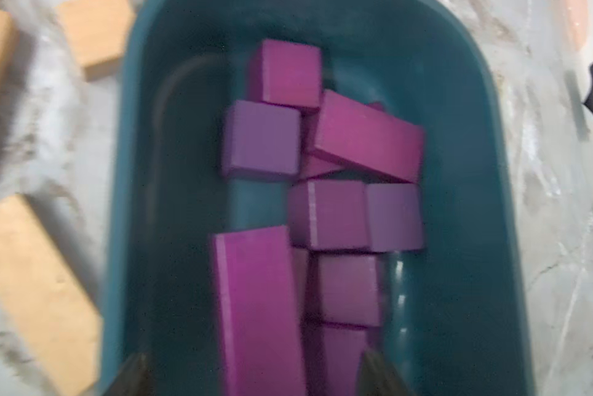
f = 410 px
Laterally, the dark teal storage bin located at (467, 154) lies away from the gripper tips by 98 millimeters right.
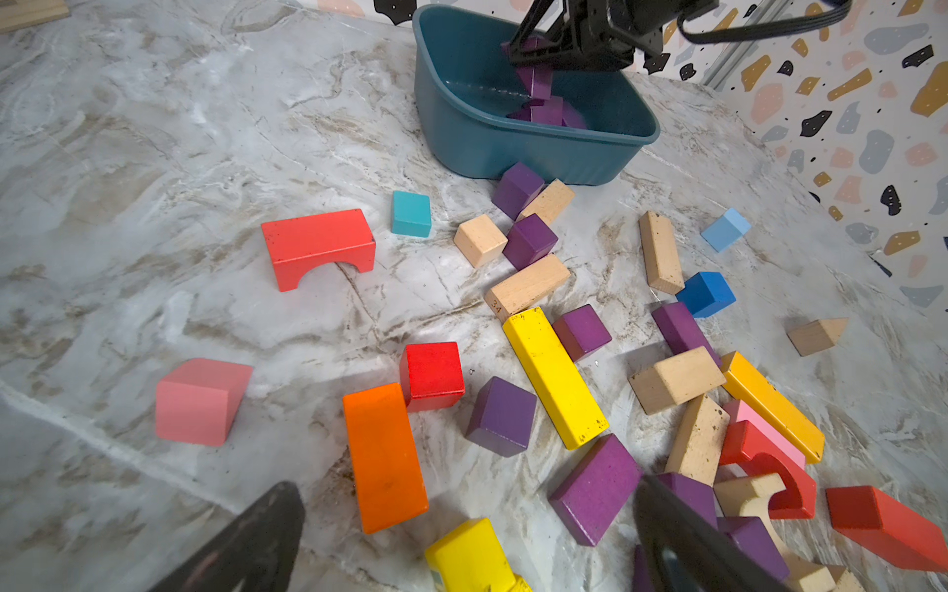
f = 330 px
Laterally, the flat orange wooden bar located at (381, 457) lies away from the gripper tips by 41 millimeters left.
